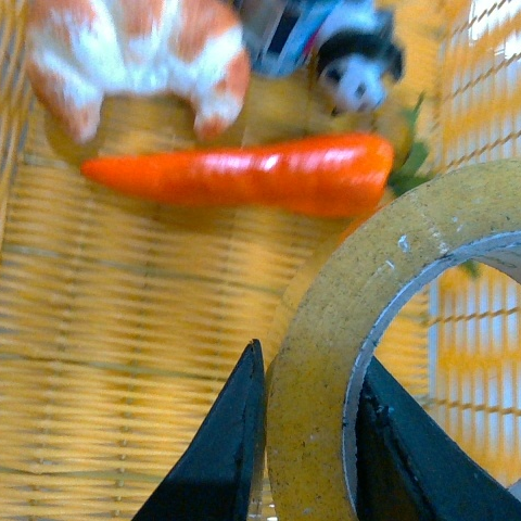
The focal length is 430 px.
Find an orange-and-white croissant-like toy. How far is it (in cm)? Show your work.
Position in the image: (94, 49)
Endpoints: (27, 71), (249, 71)
Size in the image = 249 - 27 = 222 px
Real size ≈ 9.5 cm
Depth = focal length * real size / size in the image = 430 * 9.5 / 222 = 18.4 cm
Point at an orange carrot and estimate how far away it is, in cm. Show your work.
Position in the image: (319, 176)
Endpoints: (127, 195), (390, 171)
Size in the image = sqrt((390 - 127)^2 + (195 - 171)^2) = 264 px
Real size ≈ 12.0 cm
Depth = focal length * real size / size in the image = 430 * 12.0 / 264 = 19.5 cm
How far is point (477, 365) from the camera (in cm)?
21.3
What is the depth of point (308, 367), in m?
0.081
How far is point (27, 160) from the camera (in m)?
0.199
